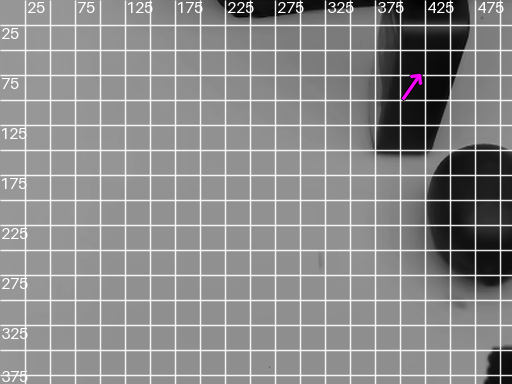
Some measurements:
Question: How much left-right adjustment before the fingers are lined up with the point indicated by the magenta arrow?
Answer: right by 0.108 metres

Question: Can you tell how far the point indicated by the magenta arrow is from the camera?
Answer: about 0.389 metres

